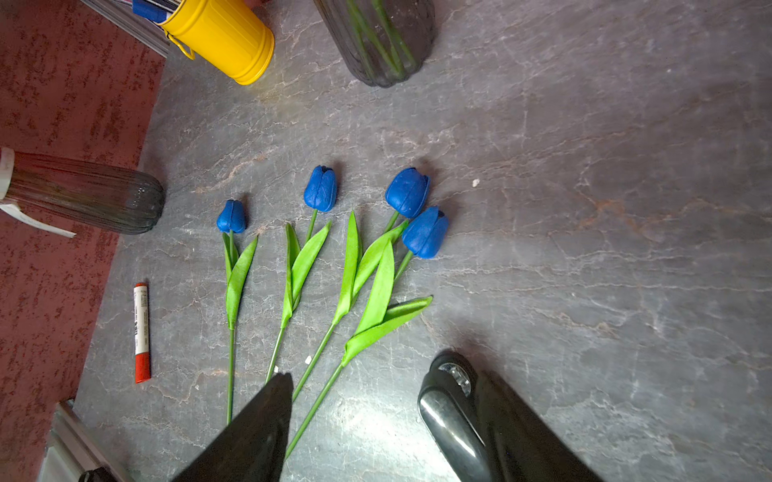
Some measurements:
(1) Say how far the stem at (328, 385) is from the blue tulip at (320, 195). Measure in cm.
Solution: Somewhere around 18.0 cm.
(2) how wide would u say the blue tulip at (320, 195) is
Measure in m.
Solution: It's about 0.031 m across.
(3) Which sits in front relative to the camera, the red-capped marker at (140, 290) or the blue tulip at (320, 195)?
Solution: The blue tulip is closest.
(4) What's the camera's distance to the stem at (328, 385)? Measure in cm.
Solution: Close to 26.9 cm.
